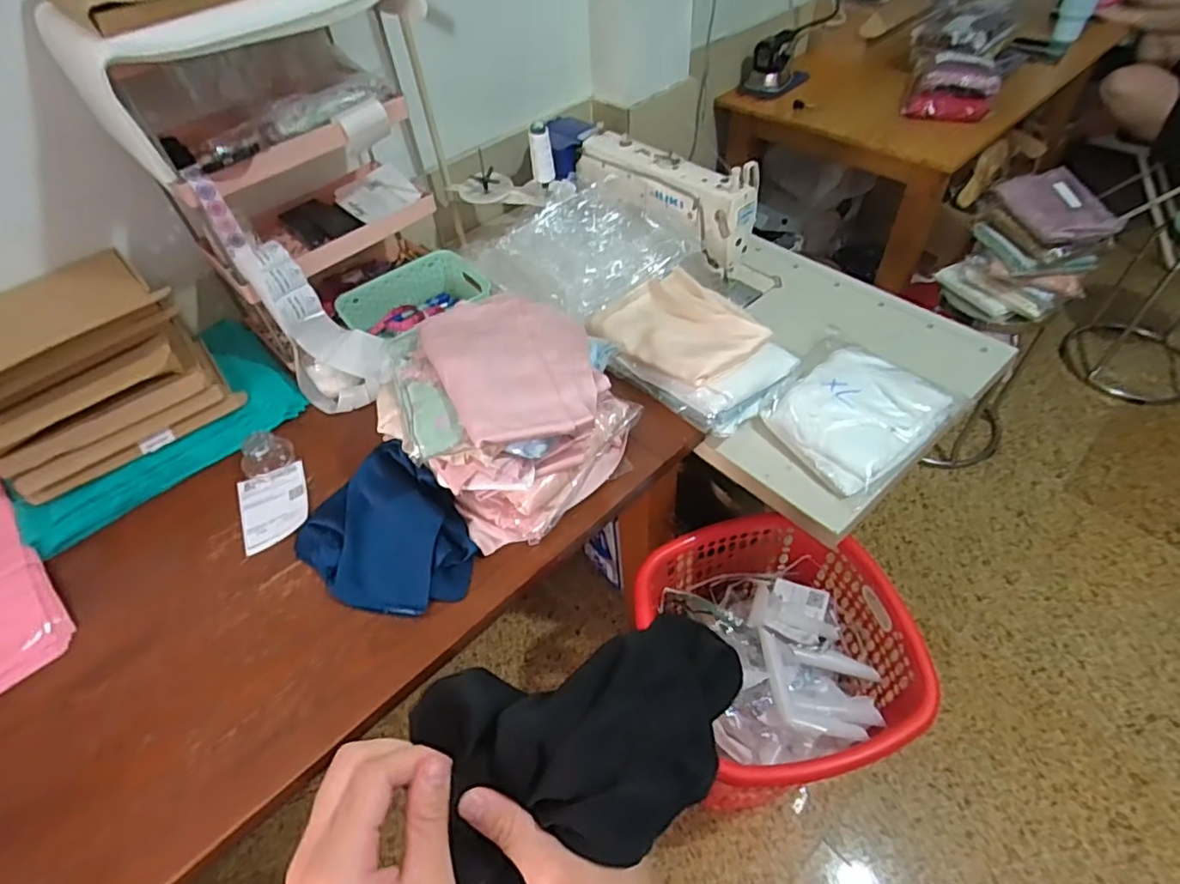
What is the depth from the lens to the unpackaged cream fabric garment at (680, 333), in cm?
103.9
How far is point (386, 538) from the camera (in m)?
0.816
